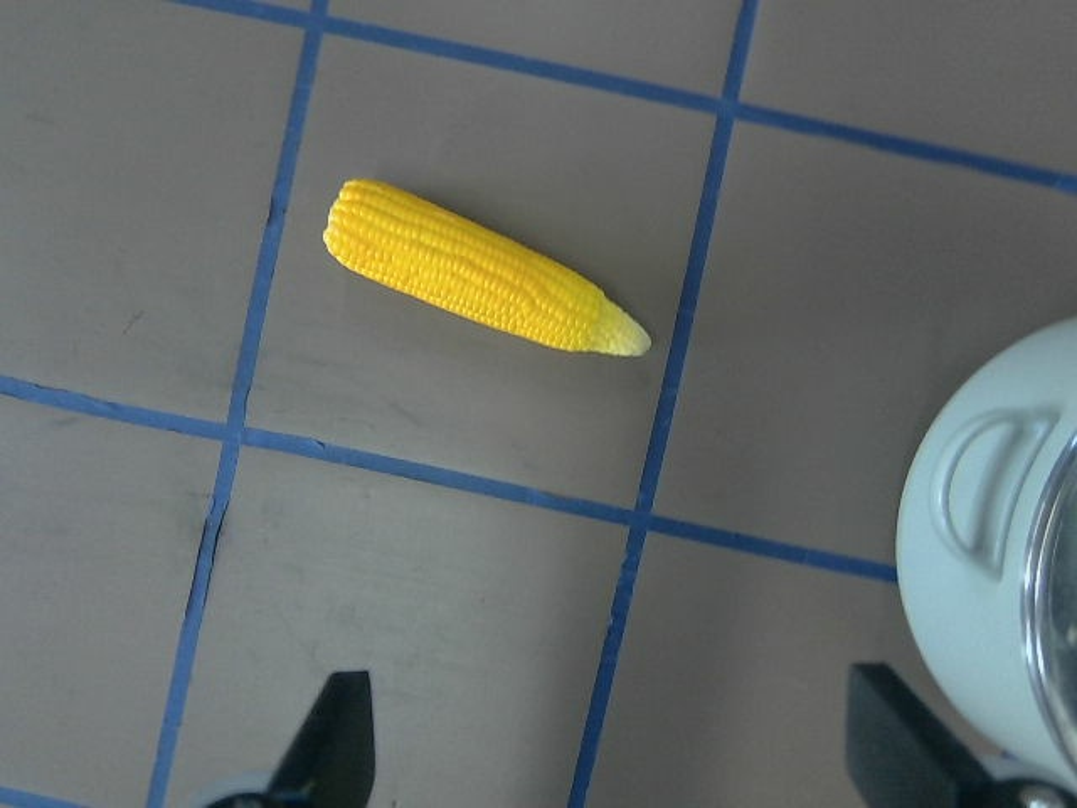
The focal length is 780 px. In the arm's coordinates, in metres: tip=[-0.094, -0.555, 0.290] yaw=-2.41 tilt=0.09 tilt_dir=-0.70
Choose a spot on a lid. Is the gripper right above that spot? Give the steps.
Lid: pixel (1049, 613)
Where the gripper would land: (571, 497)
Gap right in the picture ~ 0.191 m
Gap up in the picture ~ -0.032 m
Picture right, in the arm's axes = (cos(yaw), sin(yaw)) = (cos(-2.41), sin(-2.41)) = (-0.744, -0.668)
Picture up, in the arm's axes = (-sin(yaw), cos(yaw)) = (0.668, -0.744)
Move = gap right * picture right + gap up * picture up = 0.191 * (-0.744, -0.668) + (-0.032) * (0.668, -0.744) = (-0.163, -0.104) m
Goal = tip + move = (-0.094, -0.555) + (-0.163, -0.104) = (-0.257, -0.659) m
Length of the move = sqrt((-0.163)**2 + (-0.104)**2) = 0.193 m
Lined up (within 0.02 m)? 0.193 >= 0.02, so no
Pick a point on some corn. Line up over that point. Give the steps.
Corn: pixel (387, 234)
Where the gripper would land: (571, 497)
Gap right in the picture ~ -0.094 m
Gap up in the picture ~ 0.142 m
Picture right, in the arm's axes = (cos(yaw), sin(yaw)) = (cos(-2.41), sin(-2.41)) = (-0.744, -0.668)
Picture up, in the arm's axes = (-sin(yaw), cos(yaw)) = (0.668, -0.744)
Move = gap right * picture right + gap up * picture up = -0.094 * (-0.744, -0.668) + 0.142 * (0.668, -0.744) = (0.165, -0.043) m
Goal = tip + move = (-0.094, -0.555) + (0.165, -0.043) = (0.071, -0.598) m
Length of the move = sqrt(0.165**2 + (-0.043)**2) = 0.171 m
Lined up before moving (within 0.02 m)? 0.171 >= 0.02, so no
